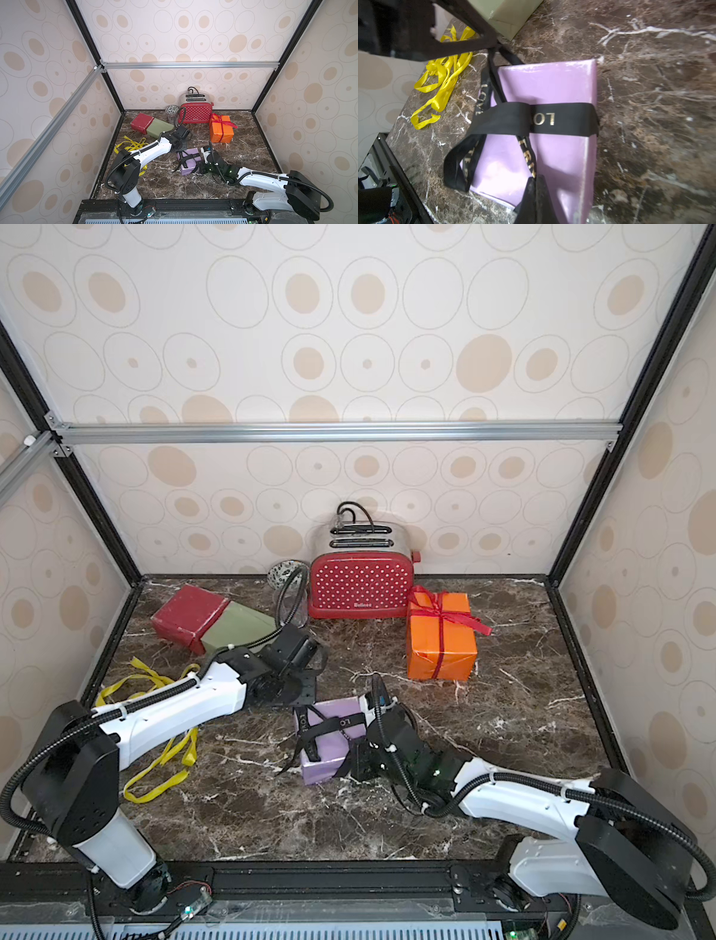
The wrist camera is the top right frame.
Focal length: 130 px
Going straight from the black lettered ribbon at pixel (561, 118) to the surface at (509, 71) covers 3.0 inches.
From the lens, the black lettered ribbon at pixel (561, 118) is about 4.2 inches away.
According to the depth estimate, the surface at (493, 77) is 5.4 inches from the camera.
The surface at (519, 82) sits 5.2 inches from the camera.
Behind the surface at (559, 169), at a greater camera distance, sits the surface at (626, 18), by 3.6 inches.
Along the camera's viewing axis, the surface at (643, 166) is 5.2 inches out.
